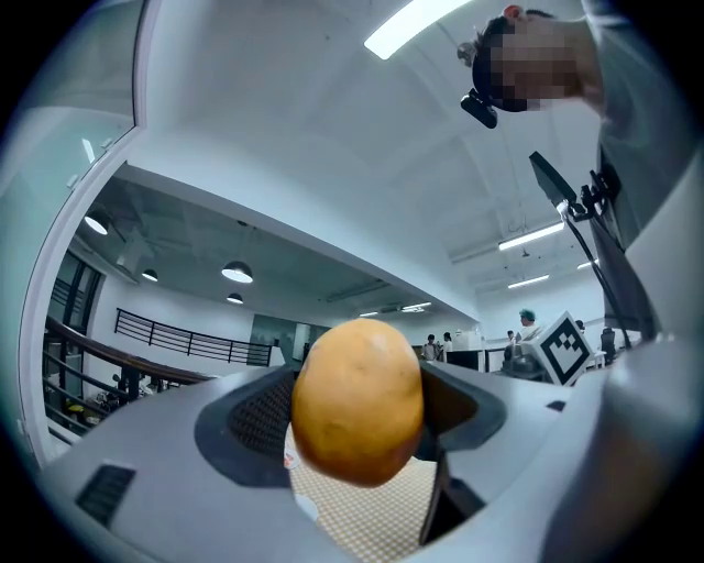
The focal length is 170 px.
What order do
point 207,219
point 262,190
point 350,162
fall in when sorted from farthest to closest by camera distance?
point 207,219 → point 350,162 → point 262,190

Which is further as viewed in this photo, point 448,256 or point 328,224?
point 448,256

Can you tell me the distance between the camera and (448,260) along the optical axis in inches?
151.72

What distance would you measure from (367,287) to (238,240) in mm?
4162

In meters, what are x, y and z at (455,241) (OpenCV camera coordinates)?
(2.485, -0.997, 3.572)

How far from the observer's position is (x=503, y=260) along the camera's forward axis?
368.9cm

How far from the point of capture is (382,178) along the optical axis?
246.5 cm

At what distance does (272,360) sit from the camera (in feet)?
18.882

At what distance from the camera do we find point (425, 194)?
2.625 metres

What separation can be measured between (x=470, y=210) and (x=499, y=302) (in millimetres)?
4126

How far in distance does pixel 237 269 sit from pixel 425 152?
3.318m

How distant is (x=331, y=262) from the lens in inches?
182.51

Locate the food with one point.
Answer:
(359, 400)

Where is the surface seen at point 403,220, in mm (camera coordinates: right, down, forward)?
(871, -1079, 2712)

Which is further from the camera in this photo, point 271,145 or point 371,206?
point 371,206

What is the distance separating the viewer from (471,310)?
4.418 metres

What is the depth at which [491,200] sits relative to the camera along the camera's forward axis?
7.795 ft

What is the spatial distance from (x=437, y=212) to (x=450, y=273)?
159.1 centimetres
